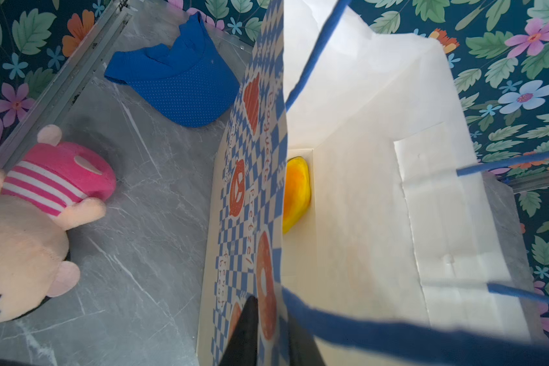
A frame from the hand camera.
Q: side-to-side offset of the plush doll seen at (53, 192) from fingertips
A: Left by 231 millimeters
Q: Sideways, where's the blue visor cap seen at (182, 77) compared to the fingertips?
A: Left by 141 millimeters
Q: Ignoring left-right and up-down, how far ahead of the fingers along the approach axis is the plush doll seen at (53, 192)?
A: 144 millimeters
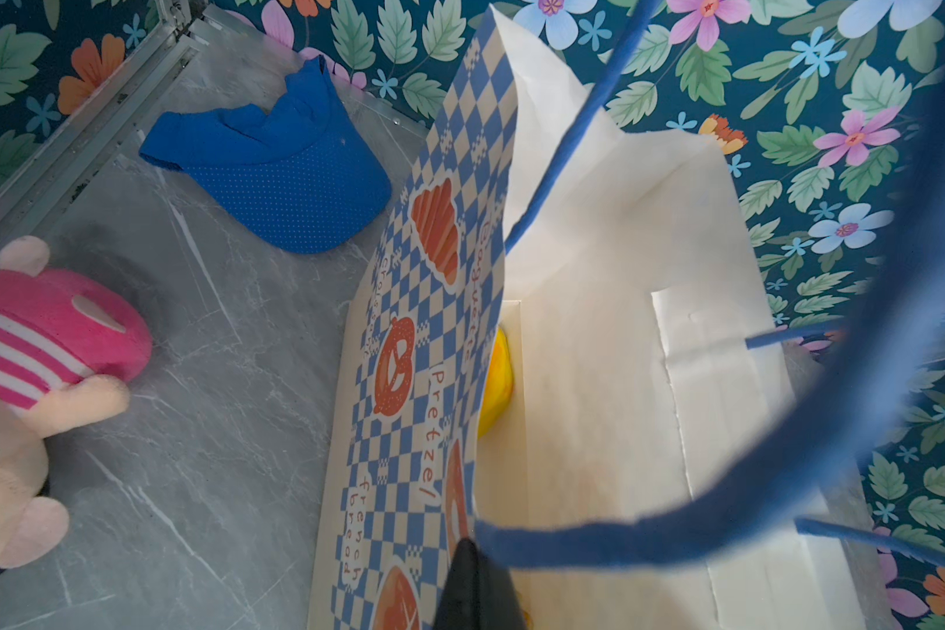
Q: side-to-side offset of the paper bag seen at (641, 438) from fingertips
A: Right by 87 millimeters
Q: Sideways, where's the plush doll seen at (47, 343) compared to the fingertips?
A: Left by 248 millimeters
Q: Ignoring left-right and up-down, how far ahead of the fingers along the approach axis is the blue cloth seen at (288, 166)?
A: 331 millimeters
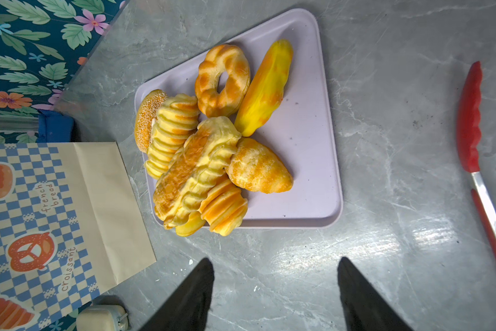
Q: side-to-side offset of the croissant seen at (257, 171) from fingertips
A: Left by 17 millimeters
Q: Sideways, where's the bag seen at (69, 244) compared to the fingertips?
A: Left by 325 millimeters
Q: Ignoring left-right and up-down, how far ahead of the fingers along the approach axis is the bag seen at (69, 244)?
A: 158 millimeters
